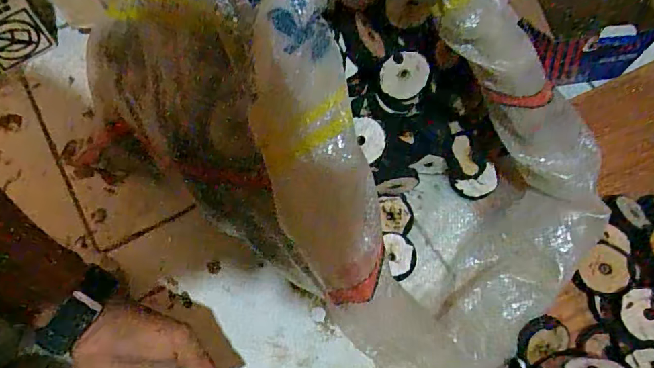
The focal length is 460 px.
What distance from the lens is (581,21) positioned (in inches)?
19.80

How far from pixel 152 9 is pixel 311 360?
1.115ft

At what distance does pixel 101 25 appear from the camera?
55.6 centimetres

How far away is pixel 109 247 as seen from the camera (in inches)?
18.97

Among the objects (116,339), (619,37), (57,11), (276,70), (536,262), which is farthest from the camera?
(57,11)

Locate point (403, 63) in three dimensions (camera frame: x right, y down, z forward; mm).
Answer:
(71, -111, 426)

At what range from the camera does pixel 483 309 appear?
0.423 m

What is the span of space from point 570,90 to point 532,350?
1.063ft

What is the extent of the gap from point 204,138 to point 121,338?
16.5 cm

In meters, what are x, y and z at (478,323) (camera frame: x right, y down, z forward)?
(0.137, 0.126, 0.418)

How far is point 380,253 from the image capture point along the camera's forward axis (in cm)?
32.9

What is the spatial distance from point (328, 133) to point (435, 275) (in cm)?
25.4

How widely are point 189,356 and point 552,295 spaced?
326 mm

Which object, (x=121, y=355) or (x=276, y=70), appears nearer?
(x=276, y=70)

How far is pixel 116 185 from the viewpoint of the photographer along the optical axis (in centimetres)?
50.9

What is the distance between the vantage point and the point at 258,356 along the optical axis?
44.4cm

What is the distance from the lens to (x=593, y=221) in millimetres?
423

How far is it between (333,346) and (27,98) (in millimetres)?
466

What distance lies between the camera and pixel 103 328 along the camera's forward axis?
13.79 inches

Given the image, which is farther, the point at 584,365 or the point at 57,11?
the point at 57,11

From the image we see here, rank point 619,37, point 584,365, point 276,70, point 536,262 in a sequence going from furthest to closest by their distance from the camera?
1. point 619,37
2. point 536,262
3. point 584,365
4. point 276,70

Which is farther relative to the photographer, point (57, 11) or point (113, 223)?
point (57, 11)

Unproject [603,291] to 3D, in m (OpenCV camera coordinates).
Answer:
(0.265, 0.102, 0.442)
